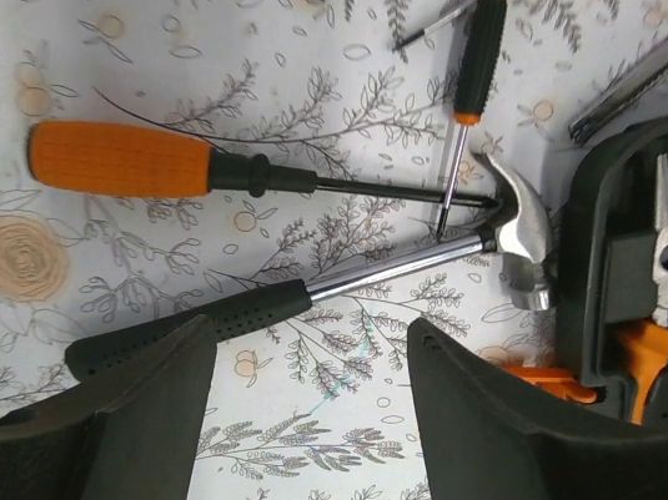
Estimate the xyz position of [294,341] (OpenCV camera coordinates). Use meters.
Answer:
(-0.018, 0.042, 0.222)

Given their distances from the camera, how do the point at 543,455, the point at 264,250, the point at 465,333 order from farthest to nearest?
1. the point at 465,333
2. the point at 264,250
3. the point at 543,455

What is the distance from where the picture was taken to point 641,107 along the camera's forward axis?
21.2cm

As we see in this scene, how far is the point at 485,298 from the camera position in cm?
22.7

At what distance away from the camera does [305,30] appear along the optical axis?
19.0 cm

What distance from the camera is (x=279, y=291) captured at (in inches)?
7.99

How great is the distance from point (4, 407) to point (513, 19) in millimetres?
279

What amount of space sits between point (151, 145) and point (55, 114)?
48 mm

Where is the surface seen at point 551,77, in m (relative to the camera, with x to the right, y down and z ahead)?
(0.090, -0.071, 0.204)

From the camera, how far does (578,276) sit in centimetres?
20.1

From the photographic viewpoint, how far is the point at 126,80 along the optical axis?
18.7cm

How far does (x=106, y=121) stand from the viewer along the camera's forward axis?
0.624ft

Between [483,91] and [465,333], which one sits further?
[465,333]

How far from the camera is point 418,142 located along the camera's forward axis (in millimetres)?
205

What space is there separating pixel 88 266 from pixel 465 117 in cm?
16.7

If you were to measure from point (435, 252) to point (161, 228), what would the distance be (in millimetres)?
116

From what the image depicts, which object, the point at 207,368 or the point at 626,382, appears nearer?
the point at 207,368

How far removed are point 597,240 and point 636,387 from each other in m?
0.075

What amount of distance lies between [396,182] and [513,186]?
0.048 meters

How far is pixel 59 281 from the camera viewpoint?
0.669 feet

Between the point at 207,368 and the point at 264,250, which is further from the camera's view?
the point at 264,250

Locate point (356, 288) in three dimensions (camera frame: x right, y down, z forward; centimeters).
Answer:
(1.0, 1.7, 21.5)

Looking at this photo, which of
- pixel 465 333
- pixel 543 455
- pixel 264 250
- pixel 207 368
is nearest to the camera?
pixel 543 455
